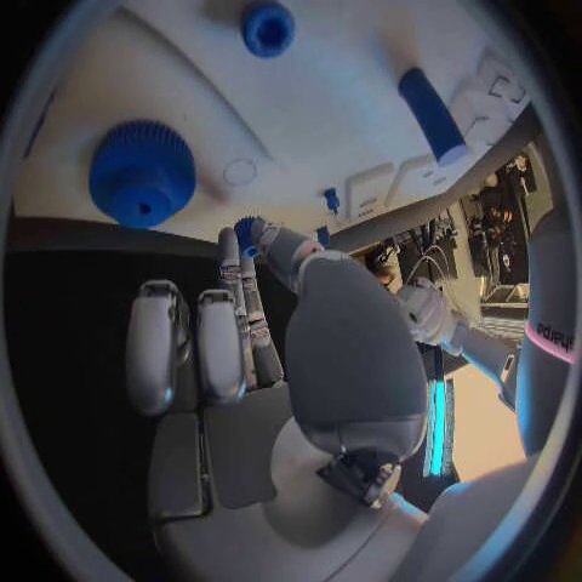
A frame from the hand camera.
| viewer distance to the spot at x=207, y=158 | 0.079 m |
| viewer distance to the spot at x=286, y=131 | 0.076 m |
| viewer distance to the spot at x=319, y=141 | 0.089 m |
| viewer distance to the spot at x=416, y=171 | 0.133 m |
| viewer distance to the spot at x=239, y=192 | 0.121 m |
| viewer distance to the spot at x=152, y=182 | 0.054 m |
